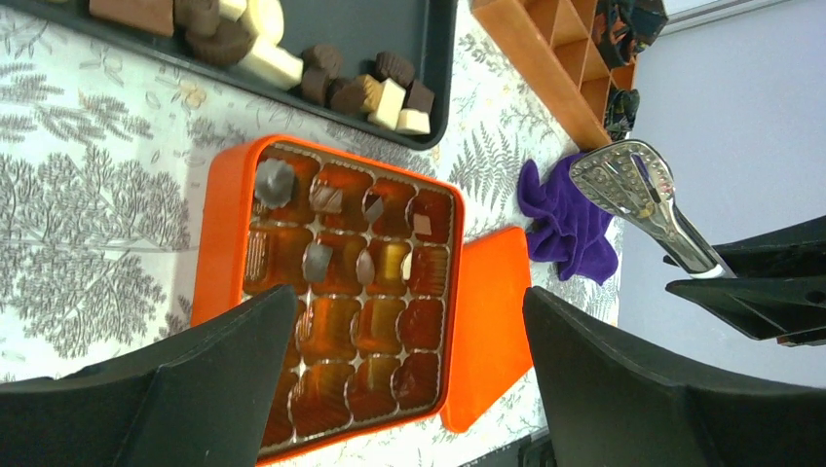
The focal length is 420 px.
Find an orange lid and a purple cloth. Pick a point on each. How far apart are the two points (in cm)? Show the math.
Orange lid: pixel (491, 360), depth ≈ 47.1 cm
Purple cloth: pixel (566, 235), depth ≈ 54.3 cm
Difference in the image plane ≈ 17.9 cm
Depth difference = 54.3 - 47.1 = 7.2 cm
Distance = √(difference in the image plane² + depth difference²) = √(17.9² + 7.2²) = 19.3 cm
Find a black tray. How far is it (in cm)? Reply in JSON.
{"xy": [368, 26], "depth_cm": 34.0}
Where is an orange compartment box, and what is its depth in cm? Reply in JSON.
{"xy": [362, 383], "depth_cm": 30.6}
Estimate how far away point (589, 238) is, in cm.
60.5
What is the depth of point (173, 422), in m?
0.07
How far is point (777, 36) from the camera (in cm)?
71.6
